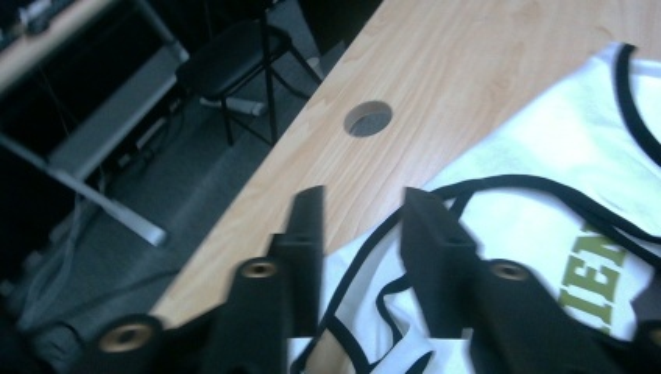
The distance between the lens and the spot at 591,134 is 24 centimeters.
Along the camera's viewing axis, the spot at 247,248 is 30 centimeters out.
The distance from the camera to the spot at 197,178 is 155 centimeters.
Comparing the spot at 332,307 with the spot at 41,299, the nearer to the camera is the spot at 332,307.
The direct distance between the spot at 332,307 and the spot at 41,299 works out to 180 centimeters.
Along the camera's viewing axis, the spot at 74,323 is 131 centimeters out.
